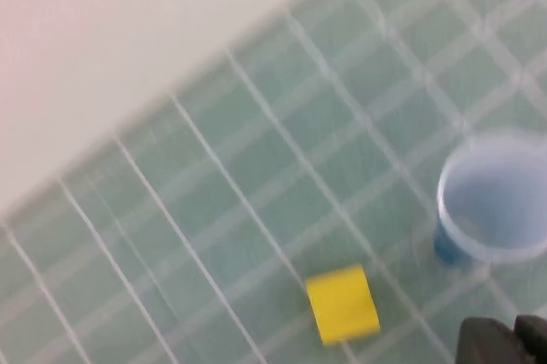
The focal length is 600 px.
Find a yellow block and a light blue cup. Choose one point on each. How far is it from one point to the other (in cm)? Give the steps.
Yellow block: at (339, 296), depth ≈ 36.1 cm
Light blue cup: at (510, 199), depth ≈ 30.4 cm
Difference across the image ≈ 9.9 cm
Depth difference = 36.1 - 30.4 = 5.7 cm
Distance = √(difference across the image² + depth difference²) = √(9.9² + 5.7²) = 11.4 cm
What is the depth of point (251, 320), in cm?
40.1
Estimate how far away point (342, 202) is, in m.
0.411
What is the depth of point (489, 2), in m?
0.428
